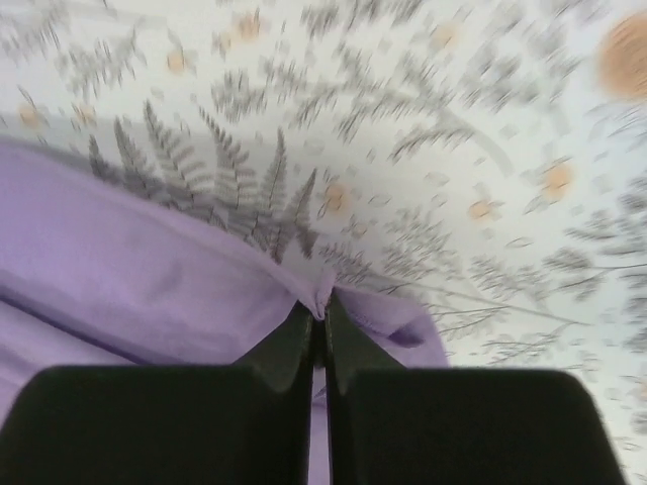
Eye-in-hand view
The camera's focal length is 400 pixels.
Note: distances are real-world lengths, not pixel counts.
the spot at pixel (387,105) distance from the spot at pixel (50,317): 21.8 centimeters
the spot at pixel (592,24) distance from the spot at pixel (557,257): 11.6 centimeters
the spot at pixel (4,113) distance from the spot at pixel (435,306): 26.1 centimeters
the spot at pixel (196,63) range from camera: 20.4 centimeters
the spot at pixel (50,317) distance to camera: 21.9 centimeters
